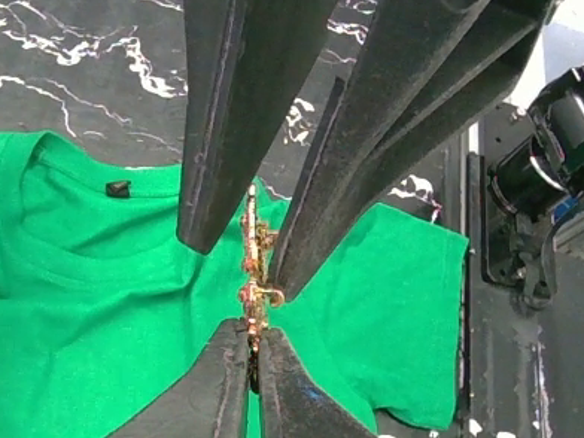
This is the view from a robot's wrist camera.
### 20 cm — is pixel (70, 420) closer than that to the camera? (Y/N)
N

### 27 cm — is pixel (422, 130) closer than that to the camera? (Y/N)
Y

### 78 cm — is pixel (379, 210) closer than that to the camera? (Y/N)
Y

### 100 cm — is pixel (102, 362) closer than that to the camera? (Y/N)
Y

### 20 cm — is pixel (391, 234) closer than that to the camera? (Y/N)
N

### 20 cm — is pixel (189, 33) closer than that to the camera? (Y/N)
Y

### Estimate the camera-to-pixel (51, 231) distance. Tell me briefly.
Pixel (51, 231) sits about 44 cm away.

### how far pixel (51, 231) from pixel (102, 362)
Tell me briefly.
Around 10 cm, point to point.

